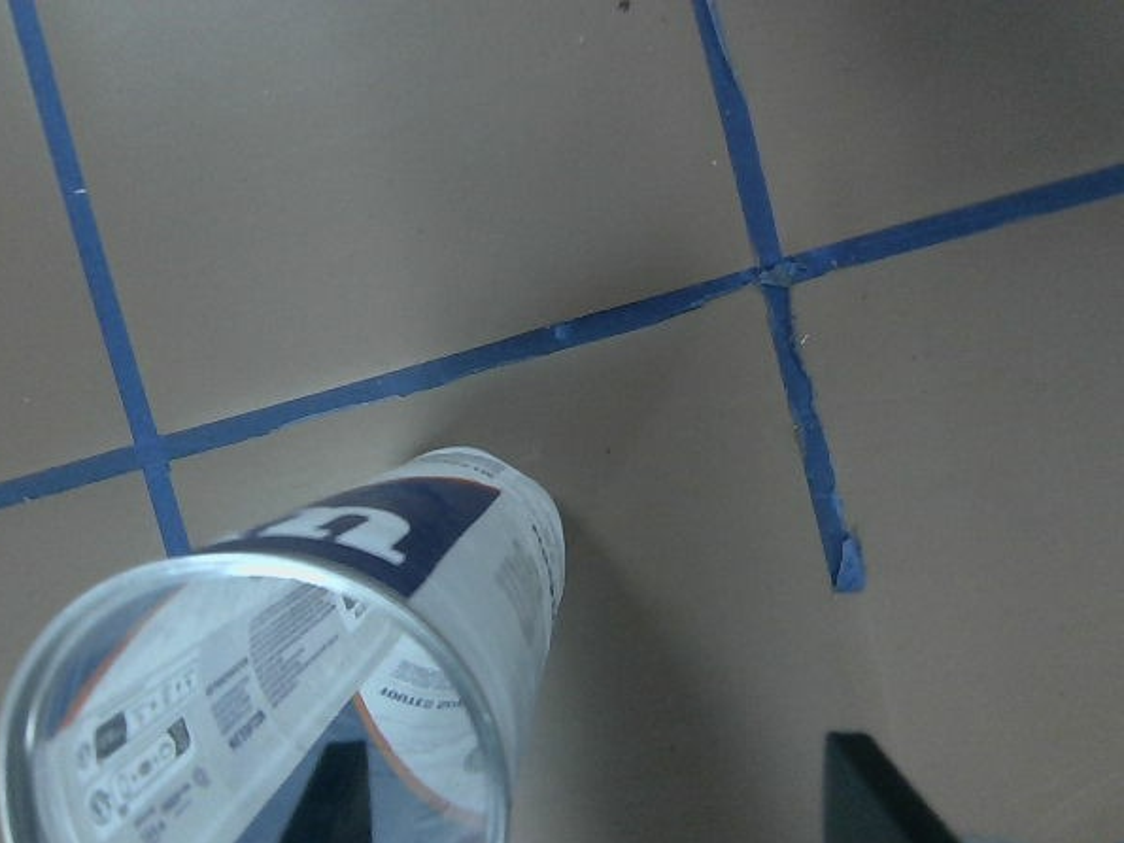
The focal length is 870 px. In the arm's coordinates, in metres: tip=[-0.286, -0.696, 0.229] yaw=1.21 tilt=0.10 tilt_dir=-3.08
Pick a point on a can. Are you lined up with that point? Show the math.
Can: at (176, 764)
Going straight down, the gripper lands at: (575, 584)
Error right in the picture ≈ -0.091 m
Error up in the picture ≈ -0.011 m
Picture right, in the arm's axes = (cos(yaw), sin(yaw)) = (cos(1.21), sin(1.21)) = (0.353, 0.936)
Picture up, in the arm's axes = (-sin(yaw), cos(yaw)) = (-0.936, 0.353)
Move = error right × picture right + error up × picture up = -0.091 × (0.353, 0.936) + (-0.011) × (-0.936, 0.353) = (-0.022, -0.089) m
New position = tip + move = (-0.286, -0.696) + (-0.022, -0.089) = (-0.308, -0.785) m
Distance to move = √((-0.022)² + (-0.089)²) = 0.092 m
Lined up (within 0.02 m)? 0.092 ≥ 0.02, so no
